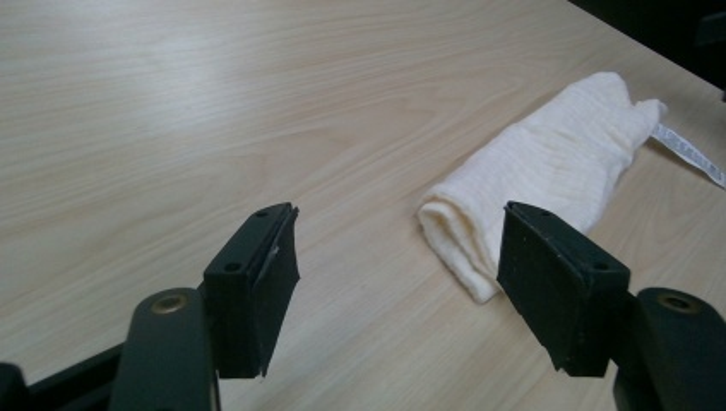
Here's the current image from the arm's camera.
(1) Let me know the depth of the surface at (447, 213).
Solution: 19 cm
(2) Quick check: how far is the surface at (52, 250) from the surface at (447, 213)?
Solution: 18 cm
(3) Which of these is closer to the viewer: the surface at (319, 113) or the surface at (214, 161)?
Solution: The surface at (214, 161)
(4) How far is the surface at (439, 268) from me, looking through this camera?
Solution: 19 cm
